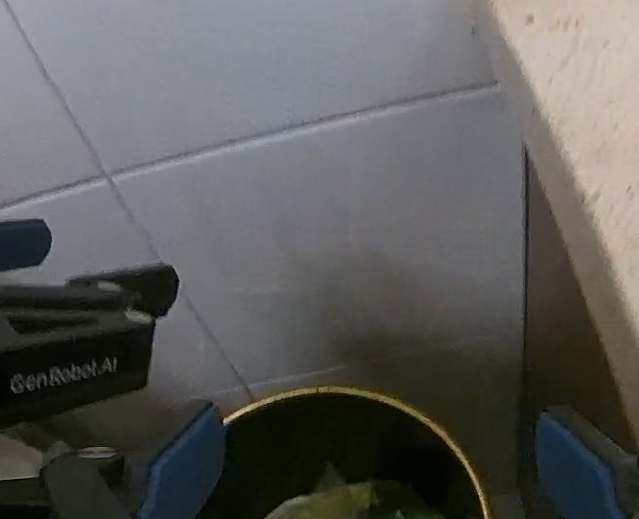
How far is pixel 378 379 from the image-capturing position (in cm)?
56.1

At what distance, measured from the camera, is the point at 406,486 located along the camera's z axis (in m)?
0.542

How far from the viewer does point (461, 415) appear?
621 mm

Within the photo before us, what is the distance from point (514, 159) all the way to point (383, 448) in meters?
0.241

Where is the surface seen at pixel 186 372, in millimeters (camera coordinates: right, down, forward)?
(-100, 84, 529)

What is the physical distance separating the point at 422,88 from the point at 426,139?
0.034 m

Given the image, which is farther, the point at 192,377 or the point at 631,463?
the point at 192,377

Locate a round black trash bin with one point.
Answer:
(476, 503)

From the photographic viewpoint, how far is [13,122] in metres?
0.337

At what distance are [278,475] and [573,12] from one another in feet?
1.344

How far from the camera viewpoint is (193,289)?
452mm

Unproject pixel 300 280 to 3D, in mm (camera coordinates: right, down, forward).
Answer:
(-12, 13, 455)

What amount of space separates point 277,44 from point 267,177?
85mm

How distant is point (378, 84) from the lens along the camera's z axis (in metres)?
0.339

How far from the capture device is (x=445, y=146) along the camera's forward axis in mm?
374

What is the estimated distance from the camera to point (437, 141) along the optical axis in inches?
14.57

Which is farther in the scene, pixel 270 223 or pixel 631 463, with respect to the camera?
pixel 270 223

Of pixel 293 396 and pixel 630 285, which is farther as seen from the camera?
pixel 293 396
